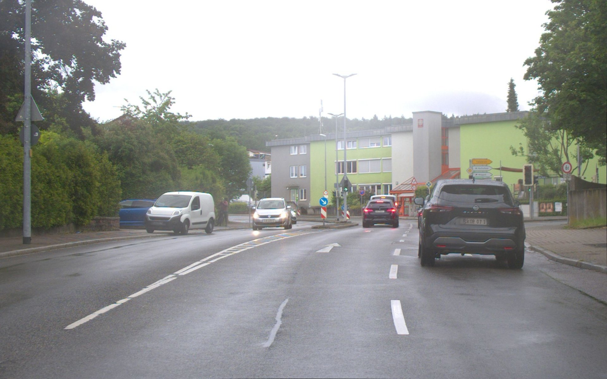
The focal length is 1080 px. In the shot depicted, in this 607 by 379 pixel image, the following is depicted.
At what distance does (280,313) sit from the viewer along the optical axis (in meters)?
12.2

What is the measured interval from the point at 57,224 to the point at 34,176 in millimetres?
6865

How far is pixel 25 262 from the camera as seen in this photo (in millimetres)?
21484

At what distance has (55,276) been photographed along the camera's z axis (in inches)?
686

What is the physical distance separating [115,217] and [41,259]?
20.4 metres

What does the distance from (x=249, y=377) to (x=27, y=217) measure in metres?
25.2

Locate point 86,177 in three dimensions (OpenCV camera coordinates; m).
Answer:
(-7.62, -0.27, 38.33)

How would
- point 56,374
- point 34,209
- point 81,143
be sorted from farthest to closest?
point 81,143 → point 34,209 → point 56,374

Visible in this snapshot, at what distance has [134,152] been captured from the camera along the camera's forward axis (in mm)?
51763

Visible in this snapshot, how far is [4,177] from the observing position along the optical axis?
30.2 metres

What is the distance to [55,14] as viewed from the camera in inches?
1391

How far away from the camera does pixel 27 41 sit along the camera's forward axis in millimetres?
35094

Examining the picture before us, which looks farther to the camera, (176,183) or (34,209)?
(176,183)

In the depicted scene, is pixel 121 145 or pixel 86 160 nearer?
pixel 86 160

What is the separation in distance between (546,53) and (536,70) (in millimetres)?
1819

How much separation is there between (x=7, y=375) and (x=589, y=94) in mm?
40884

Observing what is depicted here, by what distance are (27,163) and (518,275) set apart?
718 inches

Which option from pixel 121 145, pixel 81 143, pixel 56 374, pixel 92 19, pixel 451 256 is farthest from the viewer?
pixel 121 145

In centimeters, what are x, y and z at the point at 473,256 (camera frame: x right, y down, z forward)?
(297, 122, 1871)

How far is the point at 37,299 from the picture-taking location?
13816mm

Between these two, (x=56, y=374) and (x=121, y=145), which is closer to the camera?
(x=56, y=374)

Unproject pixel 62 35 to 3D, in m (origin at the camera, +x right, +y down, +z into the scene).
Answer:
(-7.43, -4.62, 33.64)

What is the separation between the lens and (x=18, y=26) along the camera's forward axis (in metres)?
31.8
